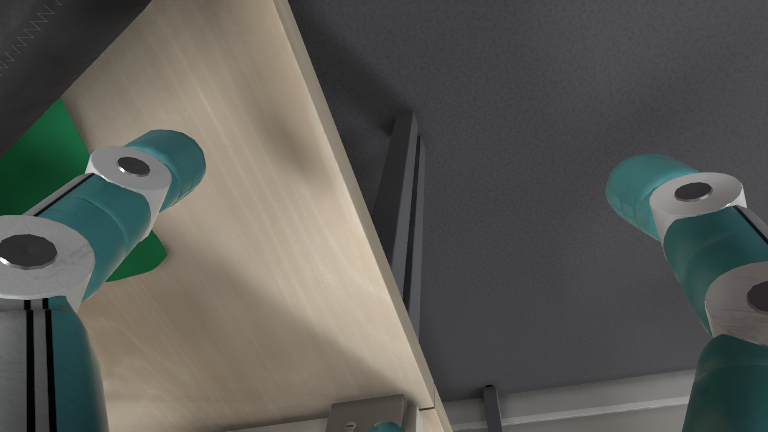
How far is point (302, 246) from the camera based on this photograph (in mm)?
277

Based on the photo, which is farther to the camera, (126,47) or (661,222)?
(126,47)

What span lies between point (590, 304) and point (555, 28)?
0.73m

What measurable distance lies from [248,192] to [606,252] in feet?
3.53

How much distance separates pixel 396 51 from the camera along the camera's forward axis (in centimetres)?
92.3

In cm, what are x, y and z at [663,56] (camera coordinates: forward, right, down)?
(87.9, 57.0, -32.5)

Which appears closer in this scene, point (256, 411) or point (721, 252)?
point (721, 252)

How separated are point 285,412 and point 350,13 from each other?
794mm

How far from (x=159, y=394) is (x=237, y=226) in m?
0.20

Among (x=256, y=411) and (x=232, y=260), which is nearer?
(x=232, y=260)

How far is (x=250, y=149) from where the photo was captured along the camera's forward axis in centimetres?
24.8

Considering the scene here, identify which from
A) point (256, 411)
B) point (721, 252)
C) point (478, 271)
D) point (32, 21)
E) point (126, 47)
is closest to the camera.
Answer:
point (721, 252)

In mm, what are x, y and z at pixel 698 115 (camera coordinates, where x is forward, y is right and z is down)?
(927, 676, -216)

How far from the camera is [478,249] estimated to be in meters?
1.14

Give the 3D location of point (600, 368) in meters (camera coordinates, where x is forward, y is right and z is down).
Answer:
(1.300, 0.653, 0.460)

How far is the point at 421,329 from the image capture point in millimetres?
1294

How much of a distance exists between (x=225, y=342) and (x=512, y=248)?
924 millimetres

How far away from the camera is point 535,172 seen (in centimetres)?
102.3

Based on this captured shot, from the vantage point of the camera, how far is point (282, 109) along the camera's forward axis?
23.4 cm

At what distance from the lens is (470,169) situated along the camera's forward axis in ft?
3.40

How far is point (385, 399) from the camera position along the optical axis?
0.33 meters

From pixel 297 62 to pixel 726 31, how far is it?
3.256 ft

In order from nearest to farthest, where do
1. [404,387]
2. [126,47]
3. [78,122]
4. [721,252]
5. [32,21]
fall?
[721,252] < [32,21] < [126,47] < [78,122] < [404,387]
